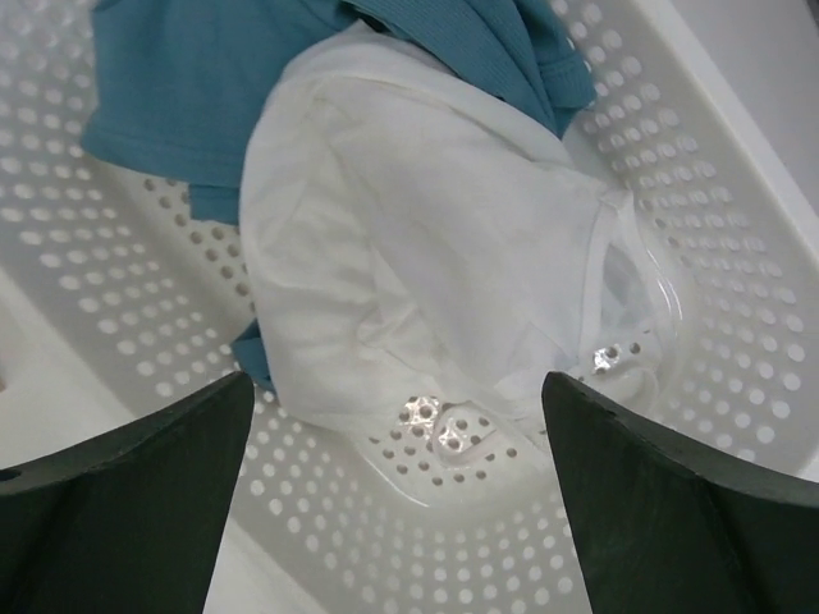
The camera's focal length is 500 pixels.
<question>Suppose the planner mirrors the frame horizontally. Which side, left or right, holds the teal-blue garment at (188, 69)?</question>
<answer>right</answer>
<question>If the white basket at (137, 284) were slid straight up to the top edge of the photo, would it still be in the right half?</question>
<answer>no</answer>
